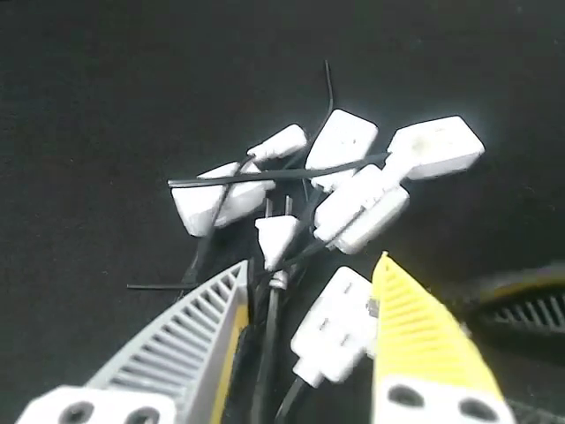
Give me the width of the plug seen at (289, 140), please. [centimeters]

I'd estimate 1.4 centimeters.

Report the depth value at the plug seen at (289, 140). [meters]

The depth is 0.246 meters.

